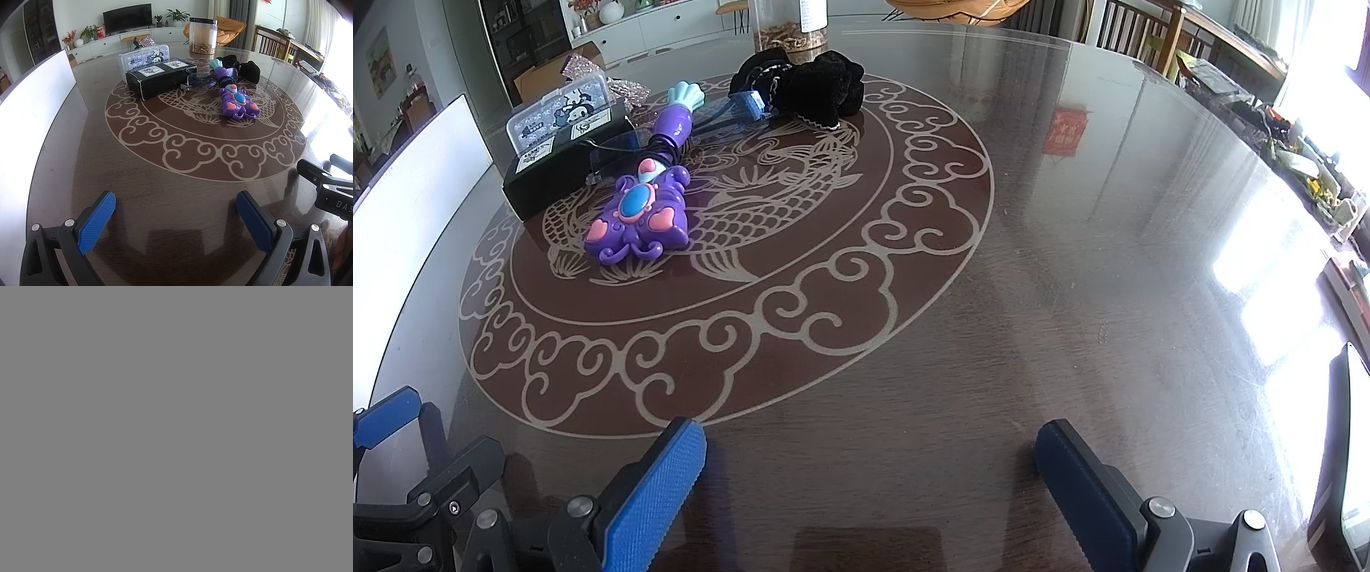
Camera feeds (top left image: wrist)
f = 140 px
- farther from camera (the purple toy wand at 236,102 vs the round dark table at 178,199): the purple toy wand
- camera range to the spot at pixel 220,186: 0.116 m
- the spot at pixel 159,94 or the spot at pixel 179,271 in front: the spot at pixel 179,271
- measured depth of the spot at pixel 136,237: 0.089 m
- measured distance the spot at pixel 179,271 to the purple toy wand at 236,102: 0.185 m
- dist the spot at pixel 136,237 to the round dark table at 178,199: 0.046 m
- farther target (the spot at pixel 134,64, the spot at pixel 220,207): the spot at pixel 134,64
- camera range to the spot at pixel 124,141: 0.147 m
